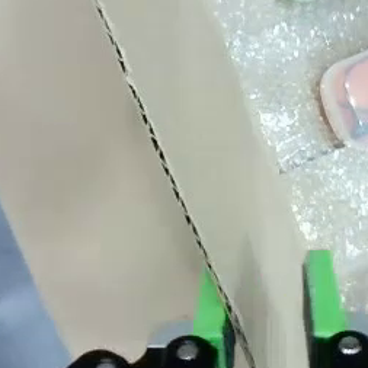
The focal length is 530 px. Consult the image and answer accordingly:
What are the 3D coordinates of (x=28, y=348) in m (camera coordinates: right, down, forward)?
(-0.407, 0.422, 1.280)

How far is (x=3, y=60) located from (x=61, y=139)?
6.4 centimetres

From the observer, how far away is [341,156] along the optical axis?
35.1cm

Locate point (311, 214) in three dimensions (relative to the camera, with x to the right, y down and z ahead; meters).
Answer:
(0.088, 0.022, 0.358)

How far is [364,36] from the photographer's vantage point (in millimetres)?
338

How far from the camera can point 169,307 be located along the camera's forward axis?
0.361m

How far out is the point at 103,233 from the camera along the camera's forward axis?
348mm

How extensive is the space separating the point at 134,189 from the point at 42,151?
6.5cm

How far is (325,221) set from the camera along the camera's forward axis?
0.359m

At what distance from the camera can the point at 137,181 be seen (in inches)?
13.51

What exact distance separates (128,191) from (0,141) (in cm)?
9.1

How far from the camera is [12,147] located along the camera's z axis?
33.3cm

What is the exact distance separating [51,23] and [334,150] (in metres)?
0.206

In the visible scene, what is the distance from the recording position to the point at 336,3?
0.332 m

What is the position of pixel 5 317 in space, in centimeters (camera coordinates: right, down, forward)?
(-45.7, 33.9, 126.0)

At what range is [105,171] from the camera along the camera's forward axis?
0.341m

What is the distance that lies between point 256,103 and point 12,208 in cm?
17.6
